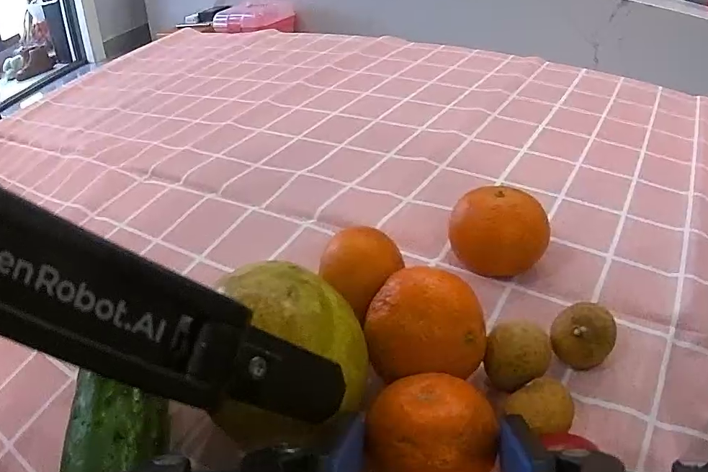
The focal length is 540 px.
**Question:** If a banner gradually covered the image from the top down, which of the cucumber or the small brown fruit at (583, 334) would be hidden first?
[a] the cucumber
[b] the small brown fruit
**Answer:** [b]

**Question:** To stop the cucumber from being pushed sideways into the small brown fruit at (583, 334), which side of the cucumber should a stopper go on, right or left, as the camera sees it?
[a] right
[b] left
**Answer:** [a]

**Question:** Which side of the image centre is crowded by the small brown fruit at (583, 334), right or left?
[a] left
[b] right
**Answer:** [b]

